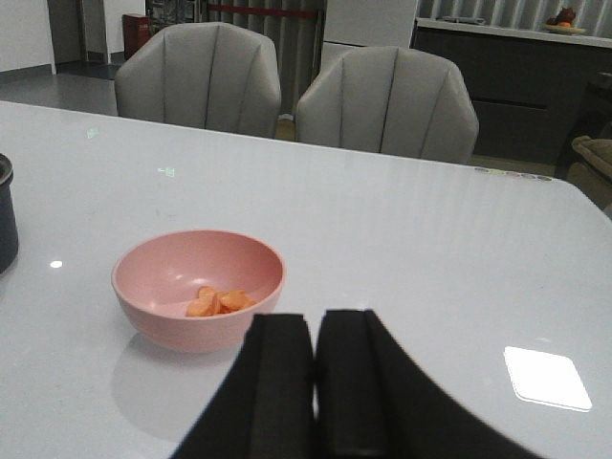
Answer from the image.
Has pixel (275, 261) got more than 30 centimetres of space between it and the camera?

Yes.

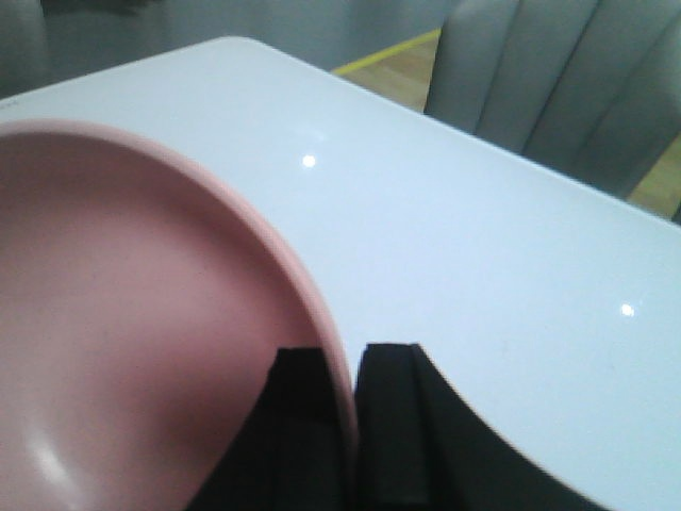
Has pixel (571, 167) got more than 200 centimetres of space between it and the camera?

No.

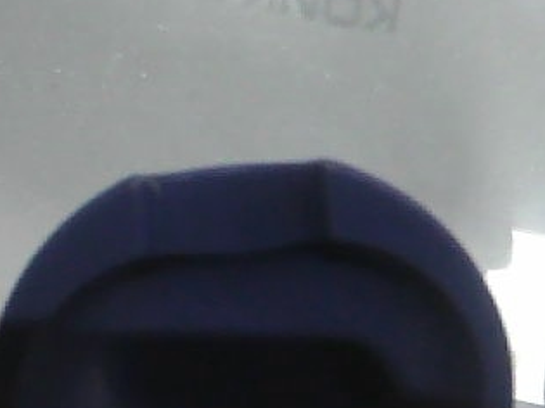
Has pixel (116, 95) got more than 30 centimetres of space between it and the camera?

No.

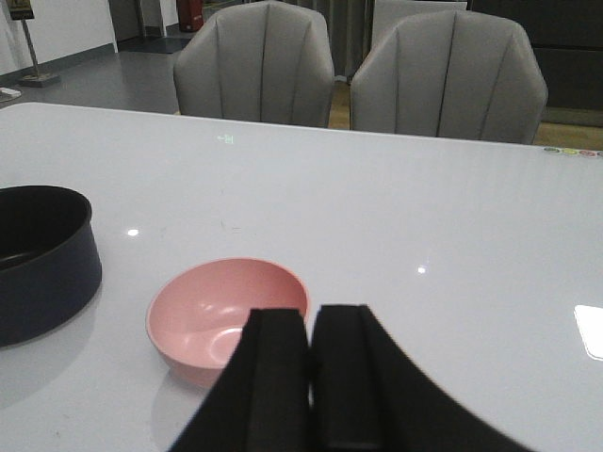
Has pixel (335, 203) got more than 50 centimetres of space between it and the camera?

Yes.

